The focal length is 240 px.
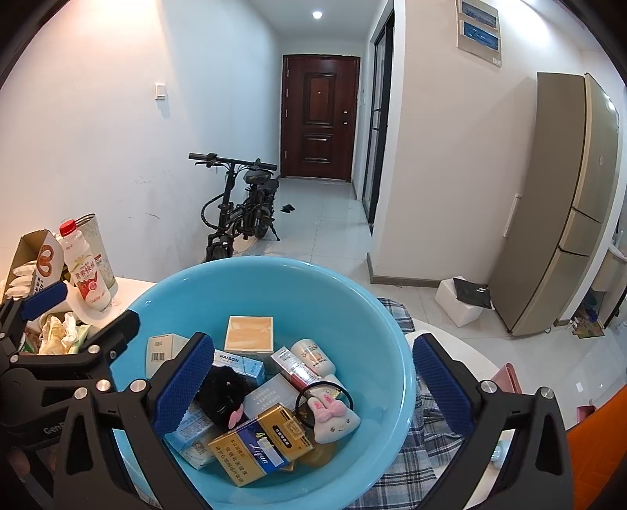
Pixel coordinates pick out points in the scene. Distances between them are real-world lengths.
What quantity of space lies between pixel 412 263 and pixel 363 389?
57.34 inches

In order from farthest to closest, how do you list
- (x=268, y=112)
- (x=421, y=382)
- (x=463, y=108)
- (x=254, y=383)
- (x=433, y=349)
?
(x=268, y=112) > (x=463, y=108) > (x=421, y=382) > (x=254, y=383) > (x=433, y=349)

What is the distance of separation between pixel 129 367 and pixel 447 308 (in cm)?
162.4

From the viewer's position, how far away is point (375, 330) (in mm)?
230

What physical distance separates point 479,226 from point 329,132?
9.406ft

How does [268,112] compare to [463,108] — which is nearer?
[463,108]

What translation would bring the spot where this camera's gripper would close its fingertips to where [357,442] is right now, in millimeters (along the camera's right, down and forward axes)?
(36, 115, 33)

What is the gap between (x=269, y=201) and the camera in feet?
6.113

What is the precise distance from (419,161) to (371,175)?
137.7 centimetres

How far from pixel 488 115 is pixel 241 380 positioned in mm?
1614

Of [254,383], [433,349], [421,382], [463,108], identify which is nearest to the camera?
[433,349]

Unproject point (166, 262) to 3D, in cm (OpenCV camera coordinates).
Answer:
(-86.0, -1.5, 122.0)

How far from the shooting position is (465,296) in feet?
4.122

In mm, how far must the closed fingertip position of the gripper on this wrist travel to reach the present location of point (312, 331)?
182

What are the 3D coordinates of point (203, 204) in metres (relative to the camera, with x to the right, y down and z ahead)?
(-0.800, -0.439, 1.579)

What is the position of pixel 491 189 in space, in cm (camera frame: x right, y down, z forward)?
(111.8, -47.1, 115.2)

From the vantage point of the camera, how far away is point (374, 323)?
0.772 feet

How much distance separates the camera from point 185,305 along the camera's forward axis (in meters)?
0.273

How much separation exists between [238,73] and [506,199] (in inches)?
93.01

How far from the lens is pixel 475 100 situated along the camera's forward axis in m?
0.875

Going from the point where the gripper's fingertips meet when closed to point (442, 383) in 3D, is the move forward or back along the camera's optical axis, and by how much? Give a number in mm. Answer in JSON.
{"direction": "back", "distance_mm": 51}

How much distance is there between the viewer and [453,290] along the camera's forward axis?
1343 mm

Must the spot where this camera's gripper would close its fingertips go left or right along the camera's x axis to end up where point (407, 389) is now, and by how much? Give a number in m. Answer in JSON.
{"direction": "right", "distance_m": 0.074}

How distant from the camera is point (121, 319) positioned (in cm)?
10.7

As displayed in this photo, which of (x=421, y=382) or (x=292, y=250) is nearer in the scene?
(x=421, y=382)

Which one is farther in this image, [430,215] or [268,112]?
[268,112]

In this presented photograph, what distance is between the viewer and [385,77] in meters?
1.594
